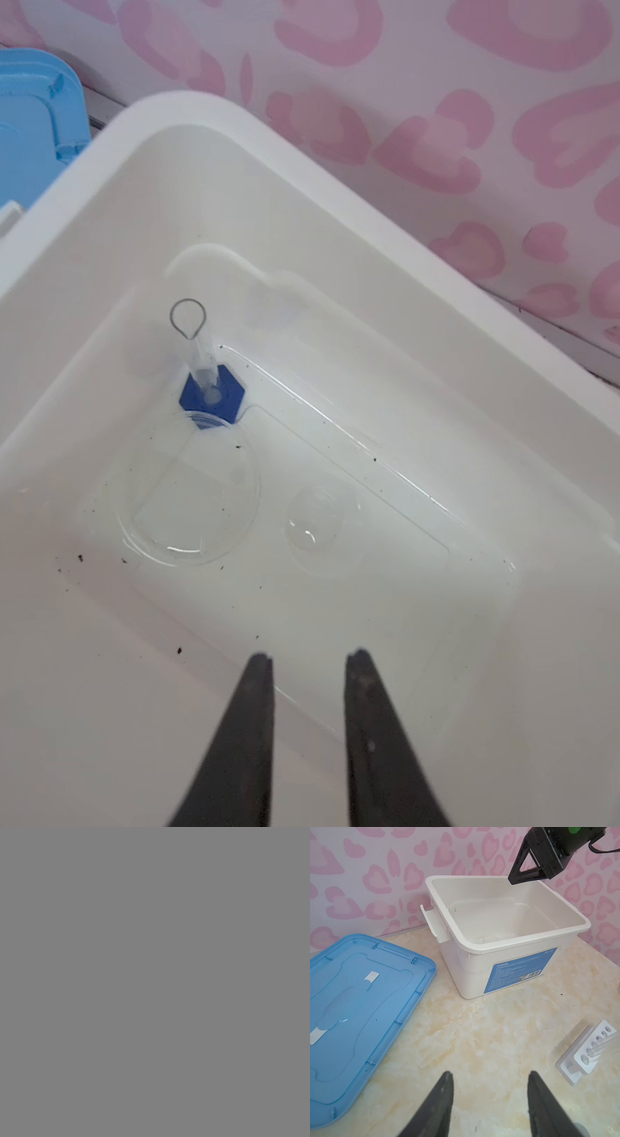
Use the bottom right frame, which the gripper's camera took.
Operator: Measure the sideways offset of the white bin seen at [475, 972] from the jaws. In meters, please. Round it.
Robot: Left: 0.02 meters.
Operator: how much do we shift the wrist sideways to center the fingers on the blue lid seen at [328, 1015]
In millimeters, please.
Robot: Left: 295 millimeters.
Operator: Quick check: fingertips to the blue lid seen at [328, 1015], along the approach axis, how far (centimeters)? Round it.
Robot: Approximately 20 centimeters.
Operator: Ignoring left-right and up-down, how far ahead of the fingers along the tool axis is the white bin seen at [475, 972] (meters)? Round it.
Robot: Approximately 0.24 meters.
